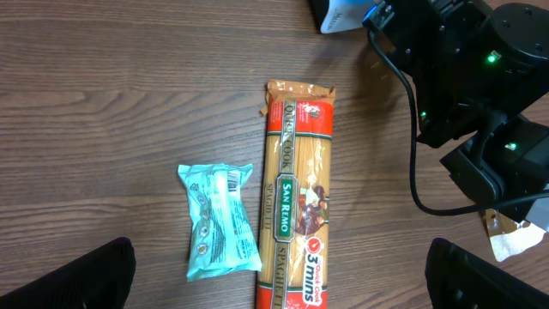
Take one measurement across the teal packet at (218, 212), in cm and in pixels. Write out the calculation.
Actual size ~ 12.3 cm
Opposite edges: (215, 164), (224, 274)
Size in pixels = sqrt((224 - 215)**2 + (274 - 164)**2) = 110 px
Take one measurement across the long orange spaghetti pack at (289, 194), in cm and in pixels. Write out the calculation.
Actual size ~ 8.1 cm
Opposite edges: (262, 194), (328, 196)
Size in pixels = sqrt((328 - 262)**2 + (196 - 194)**2) = 66 px
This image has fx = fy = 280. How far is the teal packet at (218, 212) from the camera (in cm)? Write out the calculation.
Depth = focal length * actual size / size in pixels = 280 * 12.3 / 110 = 31.3 cm
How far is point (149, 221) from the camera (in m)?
0.318
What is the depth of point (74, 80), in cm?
31.8
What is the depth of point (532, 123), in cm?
25.8
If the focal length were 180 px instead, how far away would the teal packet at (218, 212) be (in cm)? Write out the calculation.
Depth = focal length * actual size / size in pixels = 180 * 12.3 / 110 = 20.1 cm
